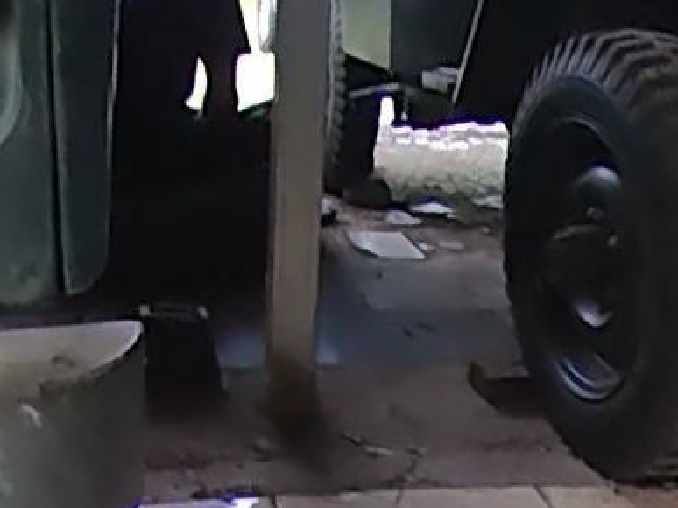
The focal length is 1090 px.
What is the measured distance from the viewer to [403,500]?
163.1cm

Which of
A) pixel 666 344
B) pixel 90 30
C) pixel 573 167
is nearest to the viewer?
pixel 90 30

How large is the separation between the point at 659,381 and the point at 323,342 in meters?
0.777

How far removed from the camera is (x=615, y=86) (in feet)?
4.810

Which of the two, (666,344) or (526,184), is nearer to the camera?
(666,344)

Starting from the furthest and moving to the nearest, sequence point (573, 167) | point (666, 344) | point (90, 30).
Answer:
point (573, 167), point (666, 344), point (90, 30)

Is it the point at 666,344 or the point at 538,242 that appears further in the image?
the point at 538,242

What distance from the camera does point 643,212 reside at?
4.950 ft

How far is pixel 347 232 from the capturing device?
2867 mm

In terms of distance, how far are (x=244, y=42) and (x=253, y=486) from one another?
40.58 inches

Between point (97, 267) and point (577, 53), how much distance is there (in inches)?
42.18

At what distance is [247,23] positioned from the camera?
2.288 m

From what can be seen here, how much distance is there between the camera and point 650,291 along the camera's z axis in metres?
1.523

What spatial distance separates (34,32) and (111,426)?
0.664ft

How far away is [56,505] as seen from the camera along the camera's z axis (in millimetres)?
556

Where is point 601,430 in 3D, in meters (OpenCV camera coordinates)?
(0.400, 0.268, 1.650)

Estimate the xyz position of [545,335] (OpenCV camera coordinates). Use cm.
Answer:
(34.9, 13.8, 183.3)

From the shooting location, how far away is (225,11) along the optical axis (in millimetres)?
2171

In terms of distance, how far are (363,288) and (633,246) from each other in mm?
865

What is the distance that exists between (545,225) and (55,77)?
1315mm

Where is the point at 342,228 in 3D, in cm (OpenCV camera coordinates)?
(1.0, -6.7, 288.2)

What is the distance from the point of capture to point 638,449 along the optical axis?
5.175 ft

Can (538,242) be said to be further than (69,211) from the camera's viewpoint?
Yes
